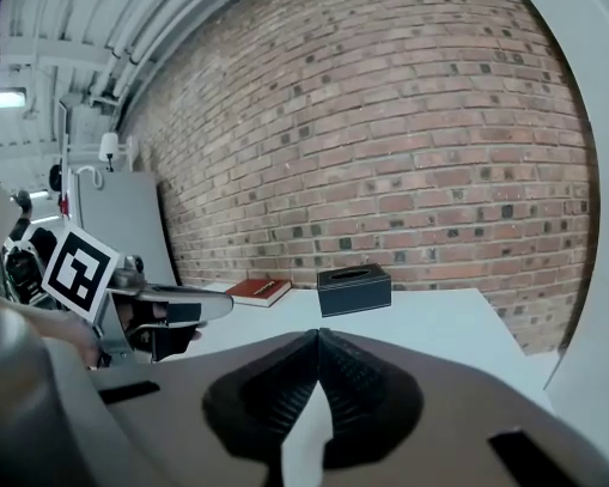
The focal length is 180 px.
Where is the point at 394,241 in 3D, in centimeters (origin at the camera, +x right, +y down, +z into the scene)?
(27.8, -0.7, 52.2)

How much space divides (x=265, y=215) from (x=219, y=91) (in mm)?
679

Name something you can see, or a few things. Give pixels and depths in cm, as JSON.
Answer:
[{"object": "black tissue box", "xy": [354, 288], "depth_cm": 45.5}, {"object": "red book", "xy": [259, 288], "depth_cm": 69.2}]

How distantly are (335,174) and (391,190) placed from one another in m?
0.186

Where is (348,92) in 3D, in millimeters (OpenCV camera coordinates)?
(133, -487, 469)

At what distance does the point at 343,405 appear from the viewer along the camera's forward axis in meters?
0.076

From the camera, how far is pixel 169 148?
3.142 ft

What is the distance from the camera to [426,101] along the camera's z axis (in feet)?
1.235

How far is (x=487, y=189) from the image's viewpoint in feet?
1.178

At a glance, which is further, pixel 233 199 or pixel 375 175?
pixel 233 199

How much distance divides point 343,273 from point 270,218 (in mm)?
360

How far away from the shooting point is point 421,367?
0.188ft

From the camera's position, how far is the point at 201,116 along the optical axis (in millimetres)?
772

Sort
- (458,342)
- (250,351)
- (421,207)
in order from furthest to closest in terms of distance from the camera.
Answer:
(421,207) > (458,342) > (250,351)

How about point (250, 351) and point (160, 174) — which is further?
point (160, 174)

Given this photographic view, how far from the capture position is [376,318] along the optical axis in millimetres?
426

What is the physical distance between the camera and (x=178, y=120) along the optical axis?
34.19 inches

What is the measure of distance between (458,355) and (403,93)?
2.243 feet
